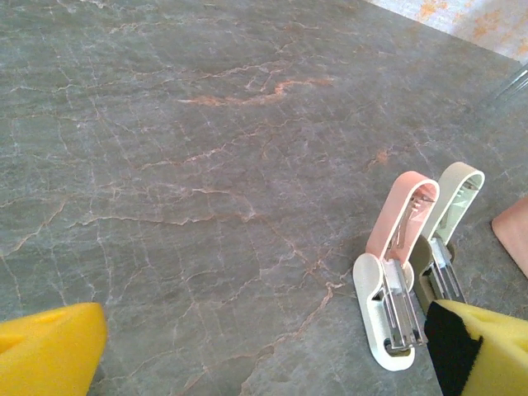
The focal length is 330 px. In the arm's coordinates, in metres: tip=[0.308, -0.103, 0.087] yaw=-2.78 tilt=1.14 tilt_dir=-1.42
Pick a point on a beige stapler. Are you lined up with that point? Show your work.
Beige stapler: pixel (450, 214)
Going straight down, the gripper lands at: (198, 363)
Offset right in the image ~ 0.154 m
Offset up in the image ~ 0.096 m
Image right, in the arm's axes = (cos(yaw), sin(yaw)) = (cos(-2.78), sin(-2.78)) = (-0.935, -0.354)
Image up, in the arm's axes = (-sin(yaw), cos(yaw)) = (0.354, -0.935)
Move = offset right * image right + offset up * image up = 0.154 * (-0.935, -0.354) + 0.096 * (0.354, -0.935) = (-0.110, -0.144) m
Target = tip + move = (0.308, -0.103) + (-0.110, -0.144) = (0.198, -0.247) m
Length of the move = sqrt((-0.110)**2 + (-0.144)**2) = 0.181 m
Lined up (within 0.02 m)? 0.181 >= 0.02, so no
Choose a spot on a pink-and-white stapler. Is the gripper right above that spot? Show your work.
Pink-and-white stapler: pixel (396, 272)
Going straight down, the gripper lands at: (198, 363)
Offset right in the image ~ 0.113 m
Offset up in the image ~ 0.056 m
Image right, in the arm's axes = (cos(yaw), sin(yaw)) = (cos(-2.78), sin(-2.78)) = (-0.935, -0.354)
Image up, in the arm's axes = (-sin(yaw), cos(yaw)) = (0.354, -0.935)
Move = offset right * image right + offset up * image up = 0.113 * (-0.935, -0.354) + 0.056 * (0.354, -0.935) = (-0.086, -0.092) m
Target = tip + move = (0.308, -0.103) + (-0.086, -0.092) = (0.222, -0.195) m
Length of the move = sqrt((-0.086)**2 + (-0.092)**2) = 0.126 m
Lined up (within 0.02 m)? 0.126 >= 0.02, so no
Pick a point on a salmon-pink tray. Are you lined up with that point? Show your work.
Salmon-pink tray: pixel (516, 231)
Going straight down, the gripper lands at: (198, 363)
Offset right in the image ~ 0.267 m
Offset up in the image ~ 0.119 m
Image right, in the arm's axes = (cos(yaw), sin(yaw)) = (cos(-2.78), sin(-2.78)) = (-0.935, -0.354)
Image up, in the arm's axes = (-sin(yaw), cos(yaw)) = (0.354, -0.935)
Move = offset right * image right + offset up * image up = 0.267 * (-0.935, -0.354) + 0.119 * (0.354, -0.935) = (-0.208, -0.206) m
Target = tip + move = (0.308, -0.103) + (-0.208, -0.206) = (0.100, -0.309) m
Length of the move = sqrt((-0.208)**2 + (-0.206)**2) = 0.293 m
Lined up (within 0.02 m)? 0.293 >= 0.02, so no
